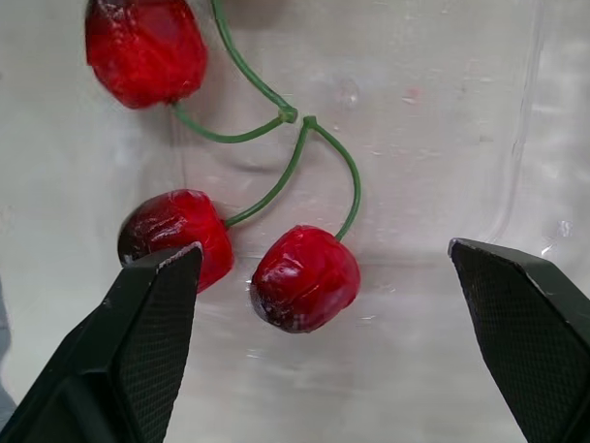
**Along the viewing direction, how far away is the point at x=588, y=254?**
Around 11 centimetres.

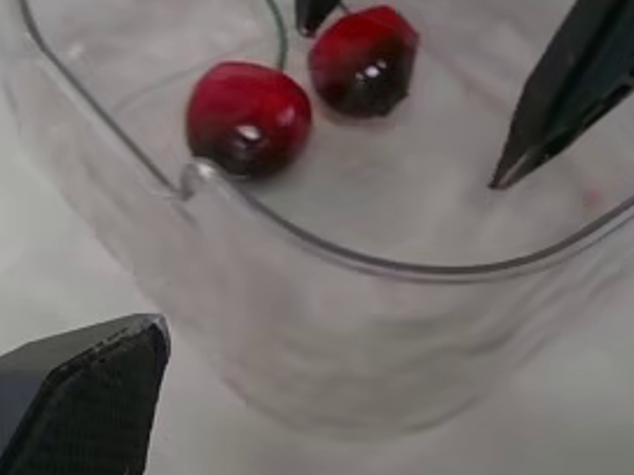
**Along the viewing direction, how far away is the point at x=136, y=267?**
Around 21 centimetres.

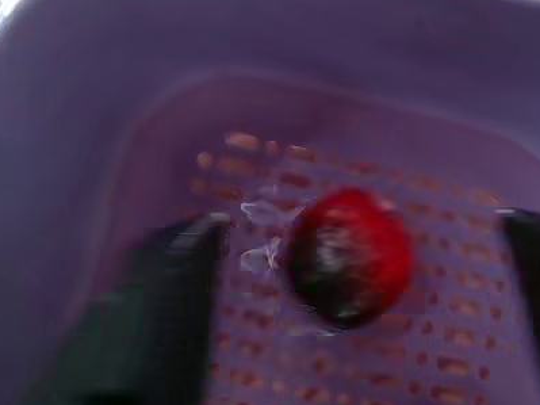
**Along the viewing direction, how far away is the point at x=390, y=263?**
Around 13 centimetres.

